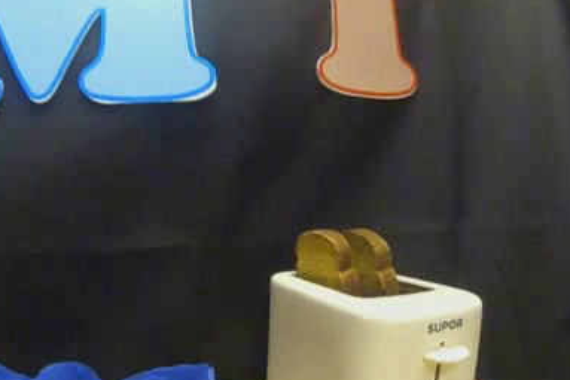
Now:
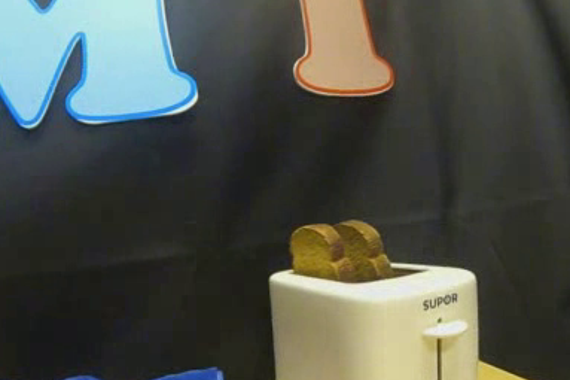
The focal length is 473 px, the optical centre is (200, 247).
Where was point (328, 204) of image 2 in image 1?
[337, 207]
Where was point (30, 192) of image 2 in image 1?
[34, 171]
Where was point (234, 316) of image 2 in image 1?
[230, 313]
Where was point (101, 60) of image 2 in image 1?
[120, 38]
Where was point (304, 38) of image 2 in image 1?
[330, 34]
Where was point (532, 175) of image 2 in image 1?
[545, 196]
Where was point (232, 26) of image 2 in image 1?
[258, 15]
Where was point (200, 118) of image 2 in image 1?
[215, 107]
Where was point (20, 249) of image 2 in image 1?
[18, 228]
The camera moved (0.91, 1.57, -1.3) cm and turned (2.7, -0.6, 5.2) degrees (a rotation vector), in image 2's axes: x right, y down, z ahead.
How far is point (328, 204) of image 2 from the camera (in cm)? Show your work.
Same point in image 1: (337, 207)
Lens distortion: too large to triangulate
Depth ≈ 57.2 cm
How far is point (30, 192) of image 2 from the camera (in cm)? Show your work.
Same point in image 1: (34, 171)
Lens distortion: too large to triangulate
Depth ≈ 52.1 cm
